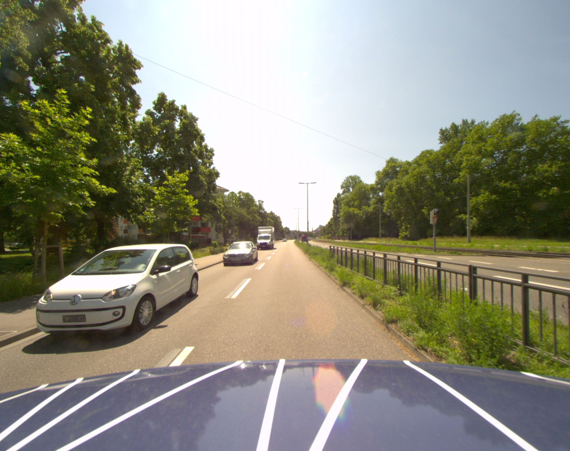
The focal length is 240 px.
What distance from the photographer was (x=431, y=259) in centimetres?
1648

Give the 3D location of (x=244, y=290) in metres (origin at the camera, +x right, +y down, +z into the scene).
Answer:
(-1.37, 2.13, 7.78)

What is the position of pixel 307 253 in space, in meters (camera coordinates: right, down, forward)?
(1.88, 2.50, 20.91)

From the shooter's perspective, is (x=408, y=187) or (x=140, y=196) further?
(x=408, y=187)

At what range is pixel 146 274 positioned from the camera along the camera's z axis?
4.50m

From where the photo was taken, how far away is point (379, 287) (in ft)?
21.0

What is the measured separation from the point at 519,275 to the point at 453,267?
2879mm

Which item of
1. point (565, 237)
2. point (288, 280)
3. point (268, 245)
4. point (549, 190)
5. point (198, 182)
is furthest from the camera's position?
point (565, 237)

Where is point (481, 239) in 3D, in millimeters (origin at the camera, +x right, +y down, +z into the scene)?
(29104, 2167, 36312)

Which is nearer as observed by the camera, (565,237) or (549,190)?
(549,190)

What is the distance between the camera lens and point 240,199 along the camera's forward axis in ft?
176

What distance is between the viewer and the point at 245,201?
174ft

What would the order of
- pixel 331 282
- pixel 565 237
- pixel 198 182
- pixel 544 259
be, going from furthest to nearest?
pixel 565 237
pixel 198 182
pixel 544 259
pixel 331 282

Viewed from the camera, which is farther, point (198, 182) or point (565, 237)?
point (565, 237)

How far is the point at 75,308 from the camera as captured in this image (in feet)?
11.8

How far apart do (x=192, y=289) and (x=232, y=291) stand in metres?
1.51

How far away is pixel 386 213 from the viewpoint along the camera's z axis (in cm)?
7586

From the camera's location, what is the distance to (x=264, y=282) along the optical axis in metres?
9.15

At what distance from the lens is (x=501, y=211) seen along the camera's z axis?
44317mm

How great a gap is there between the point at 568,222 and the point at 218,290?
59723 mm

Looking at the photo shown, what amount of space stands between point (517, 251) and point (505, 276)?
15.5m

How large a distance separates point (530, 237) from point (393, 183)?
28.5 meters

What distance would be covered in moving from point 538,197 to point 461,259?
3921 cm
